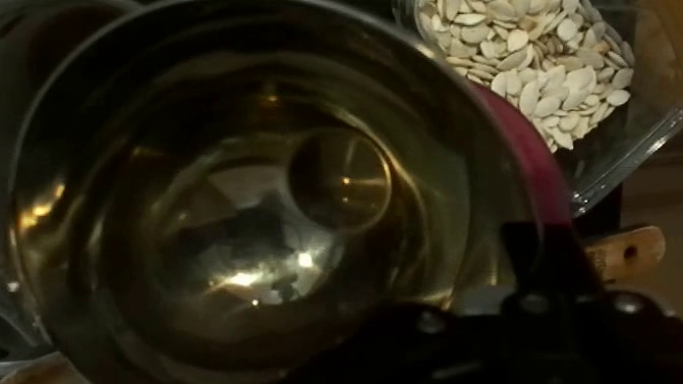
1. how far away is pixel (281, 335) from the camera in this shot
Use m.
0.207m from the camera.
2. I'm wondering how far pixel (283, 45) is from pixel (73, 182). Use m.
I get 0.063m.
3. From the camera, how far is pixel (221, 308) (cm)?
Maybe 20.8cm.
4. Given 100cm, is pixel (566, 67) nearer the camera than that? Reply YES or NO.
YES
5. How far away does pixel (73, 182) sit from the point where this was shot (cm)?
The camera is 19.1cm from pixel (73, 182).
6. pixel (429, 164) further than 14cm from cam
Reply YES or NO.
YES
